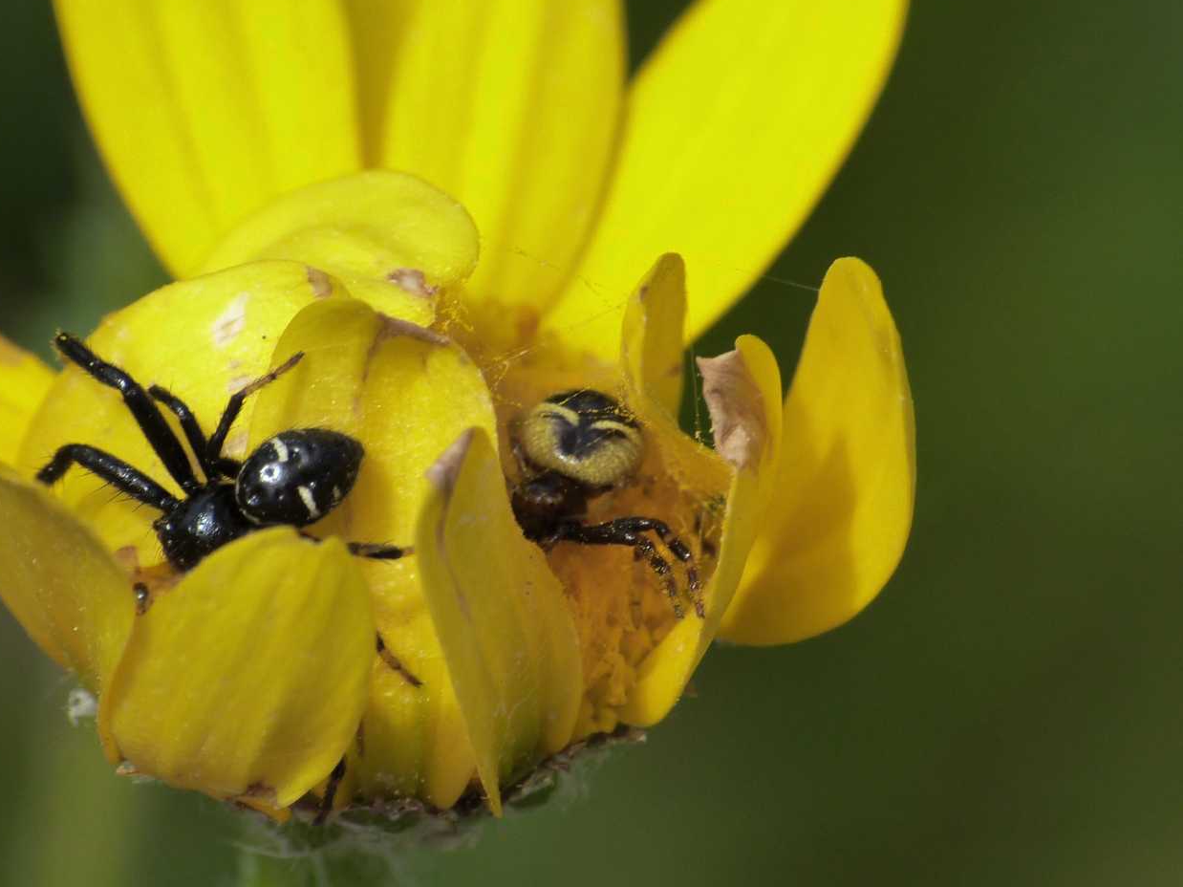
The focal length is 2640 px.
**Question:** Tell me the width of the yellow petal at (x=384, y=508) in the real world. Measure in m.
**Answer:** 0.004 m

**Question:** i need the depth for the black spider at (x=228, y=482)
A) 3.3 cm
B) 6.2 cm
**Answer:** B

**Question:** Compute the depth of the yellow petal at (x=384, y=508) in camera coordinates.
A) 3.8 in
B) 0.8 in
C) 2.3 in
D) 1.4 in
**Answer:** C

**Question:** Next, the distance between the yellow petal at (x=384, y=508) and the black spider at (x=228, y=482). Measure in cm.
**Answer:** 0.5 cm

